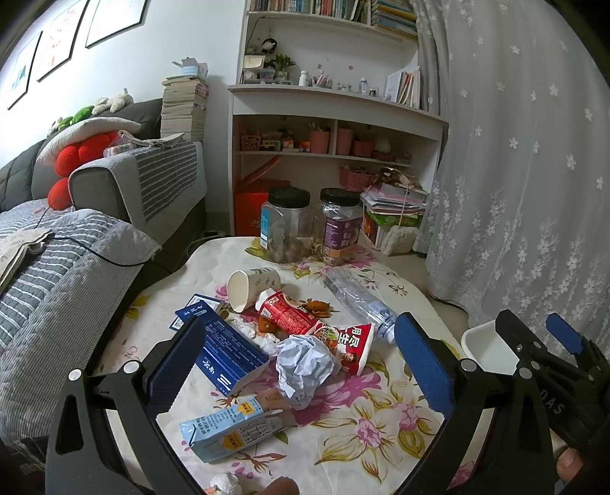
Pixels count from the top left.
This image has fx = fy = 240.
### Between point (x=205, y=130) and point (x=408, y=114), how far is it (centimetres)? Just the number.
102.5

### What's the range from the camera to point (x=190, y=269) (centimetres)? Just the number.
50.1

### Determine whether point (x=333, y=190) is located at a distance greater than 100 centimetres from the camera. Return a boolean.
false

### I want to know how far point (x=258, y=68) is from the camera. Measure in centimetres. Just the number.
86.2

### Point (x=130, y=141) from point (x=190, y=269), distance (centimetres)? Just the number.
54.0

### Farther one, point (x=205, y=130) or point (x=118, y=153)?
point (x=205, y=130)

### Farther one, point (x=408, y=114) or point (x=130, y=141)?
point (x=408, y=114)

